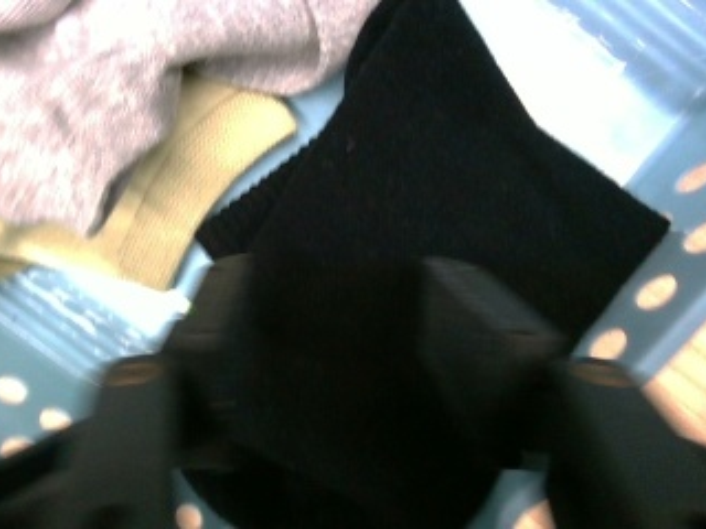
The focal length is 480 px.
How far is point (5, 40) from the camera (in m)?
0.113
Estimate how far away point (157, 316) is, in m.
0.147
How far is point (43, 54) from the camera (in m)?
0.114
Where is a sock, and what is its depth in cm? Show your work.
Position in the image: (433, 175)
Opposite edges: (328, 125), (583, 331)
Size in pixels = sqrt((583 - 328)^2 + (331 - 125)^2) = 328 px
Actual size ≈ 7.1 cm
Distance = focal length * actual size / size in pixels = 480 * 7.1 / 328 = 10.4 cm
